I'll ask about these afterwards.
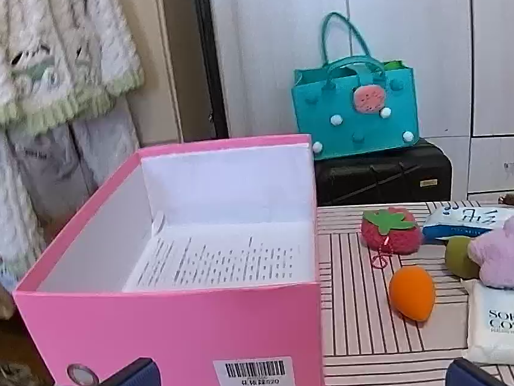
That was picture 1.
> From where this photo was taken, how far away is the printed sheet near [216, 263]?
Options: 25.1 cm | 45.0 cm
45.0 cm
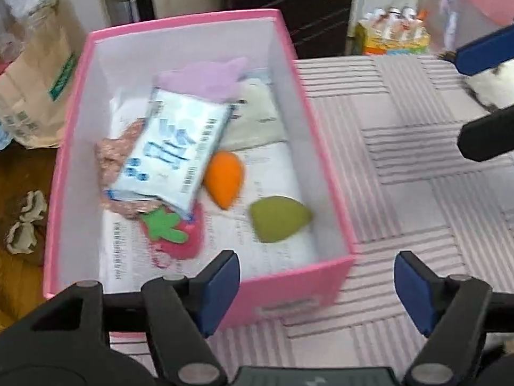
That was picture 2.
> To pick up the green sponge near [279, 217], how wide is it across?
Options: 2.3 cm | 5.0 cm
5.0 cm
